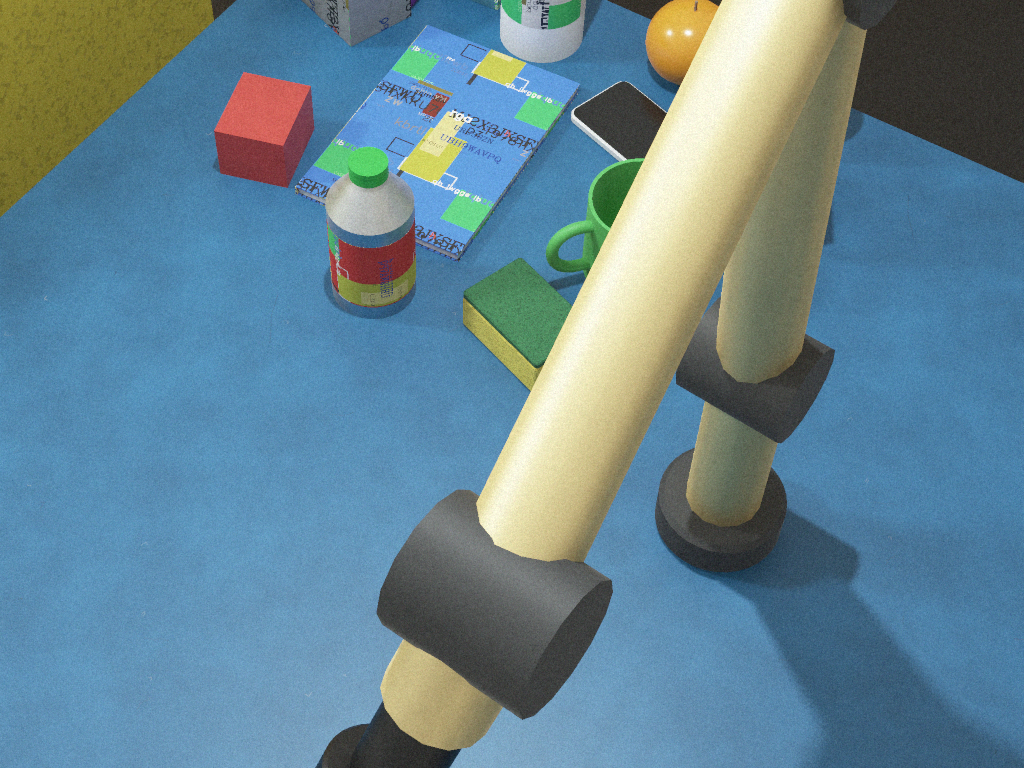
[request] how wide the block @ x=264, y=129 is?
[reply] Approximately 0.08 meters.
[request] How wide is the bottle @ x=371, y=237 where the fingers would close on it?
[reply] Approximately 0.07 meters.
